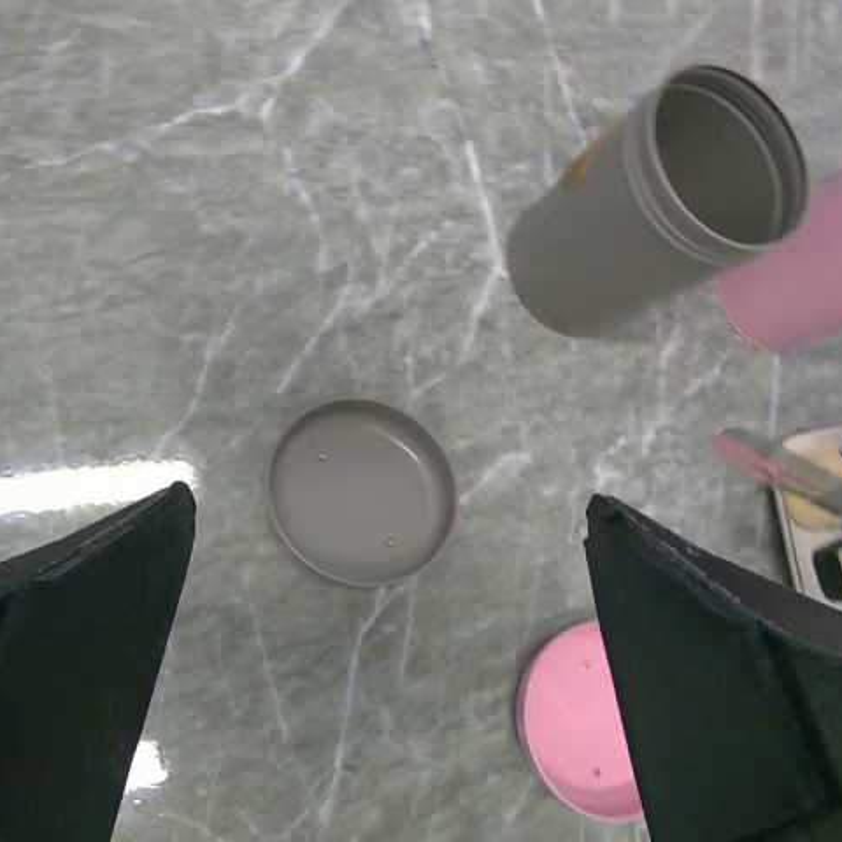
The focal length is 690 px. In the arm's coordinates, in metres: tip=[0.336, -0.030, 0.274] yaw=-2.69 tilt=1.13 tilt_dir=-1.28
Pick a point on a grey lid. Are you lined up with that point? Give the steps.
Grey lid: at (360, 478)
Going straight down, the gripper lands at: (254, 550)
Gap right in the image ≈ 0.059 m
Gap up in the image ≈ 0.044 m
Image right, in the arm's axes = (cos(yaw), sin(yaw)) = (cos(-2.69), sin(-2.69)) = (-0.900, -0.436)
Image up, in the arm's axes = (-sin(yaw), cos(yaw)) = (0.436, -0.900)
Move = gap right * image right + gap up * image up = 0.059 * (-0.900, -0.436) + 0.044 * (0.436, -0.900) = (-0.034, -0.065) m
New position = tip + move = (0.336, -0.030) + (-0.034, -0.065) = (0.302, -0.095) m
Distance to move = sqrt((-0.034)^2 + (-0.065)^2) = 0.073 m
Lined up (within 0.02 m)? 0.073 >= 0.02, so no
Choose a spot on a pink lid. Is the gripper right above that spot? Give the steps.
Pink lid: at (570, 728)
Going straight down, the gripper lands at: (254, 550)
Gap right in the image ≈ 0.199 m
Gap up in the image ≈ -0.105 m
Image right, in the arm's axes = (cos(yaw), sin(yaw)) = (cos(-2.69), sin(-2.69)) = (-0.900, -0.436)
Image up, in the arm's axes = (-sin(yaw), cos(yaw)) = (0.436, -0.900)
Move = gap right * image right + gap up * image up = 0.199 * (-0.900, -0.436) + (-0.105) * (0.436, -0.900) = (-0.225, 0.008) m
New position = tip + move = (0.336, -0.030) + (-0.225, 0.008) = (0.111, -0.022) m
Distance to move = sqrt((-0.225)^2 + 0.008^2) = 0.225 m
Lined up (within 0.02 m)? 0.225 >= 0.02, so no
